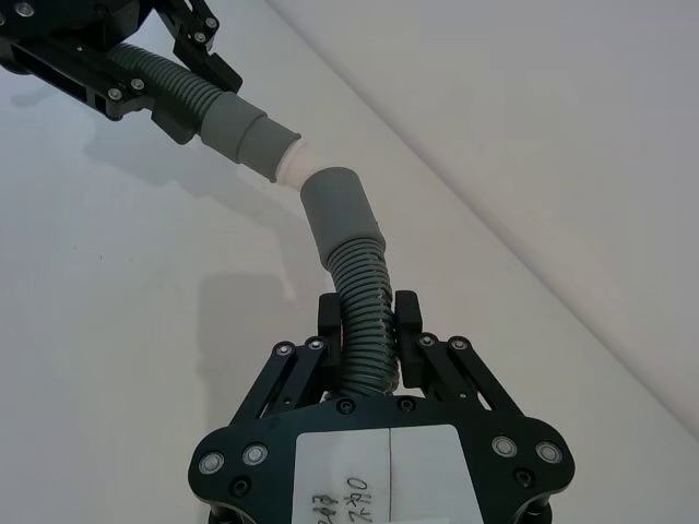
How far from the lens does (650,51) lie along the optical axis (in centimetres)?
28.1

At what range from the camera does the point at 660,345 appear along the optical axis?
0.34 metres

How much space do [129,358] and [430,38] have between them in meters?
0.34

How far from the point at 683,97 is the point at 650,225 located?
0.300 feet

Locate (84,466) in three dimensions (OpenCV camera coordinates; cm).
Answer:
(-11.3, 8.7, 18.0)

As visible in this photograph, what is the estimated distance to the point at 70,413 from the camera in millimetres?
189

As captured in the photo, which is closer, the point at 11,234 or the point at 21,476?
the point at 21,476

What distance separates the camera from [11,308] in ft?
0.67

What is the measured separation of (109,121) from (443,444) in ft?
0.96

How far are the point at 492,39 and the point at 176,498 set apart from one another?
0.37 metres

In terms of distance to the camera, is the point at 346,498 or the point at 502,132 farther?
the point at 502,132

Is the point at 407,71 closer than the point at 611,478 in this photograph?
No

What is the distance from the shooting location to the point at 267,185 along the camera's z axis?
0.986 ft

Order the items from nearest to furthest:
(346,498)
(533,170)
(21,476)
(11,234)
(346,498), (21,476), (11,234), (533,170)

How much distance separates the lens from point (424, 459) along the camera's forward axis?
102 mm

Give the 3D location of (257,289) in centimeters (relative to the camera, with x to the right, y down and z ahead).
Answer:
(-5.6, 1.6, 25.3)

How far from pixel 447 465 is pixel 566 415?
0.710 ft

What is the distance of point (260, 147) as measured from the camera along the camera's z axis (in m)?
0.16

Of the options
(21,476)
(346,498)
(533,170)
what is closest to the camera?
(346,498)

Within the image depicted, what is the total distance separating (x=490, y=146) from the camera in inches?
15.22

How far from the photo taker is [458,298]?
0.987 feet

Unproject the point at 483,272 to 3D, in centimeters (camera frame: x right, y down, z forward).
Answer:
(9.9, 0.8, 32.3)

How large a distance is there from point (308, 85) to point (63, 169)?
0.692ft
